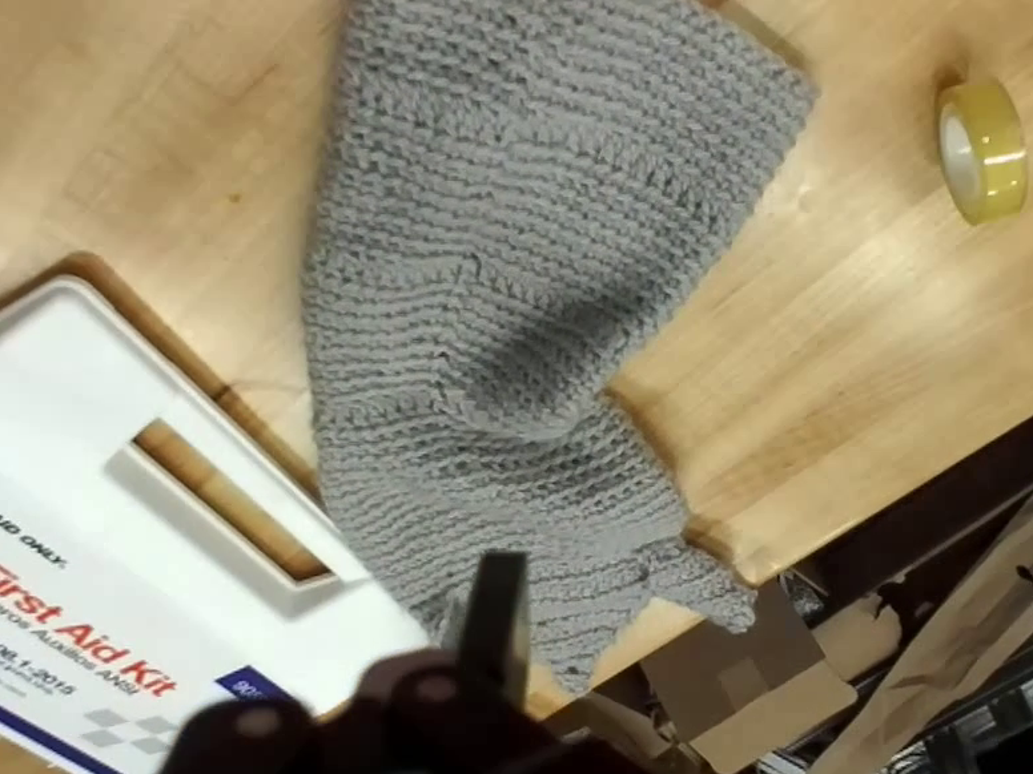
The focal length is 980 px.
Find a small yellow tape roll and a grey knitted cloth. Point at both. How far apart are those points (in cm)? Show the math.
Small yellow tape roll: pixel (984, 150), depth ≈ 30.1 cm
Grey knitted cloth: pixel (509, 267), depth ≈ 34.6 cm
Offset across the image ≈ 15.4 cm
Depth offset = 34.6 − 30.1 = 4.5 cm
Straight-line distance = √(offset across the image² + depth offset²) = √(15.4² + 4.5²) = 16.0 cm
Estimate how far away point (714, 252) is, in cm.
33.8
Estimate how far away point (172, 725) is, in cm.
46.6
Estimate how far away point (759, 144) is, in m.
0.32
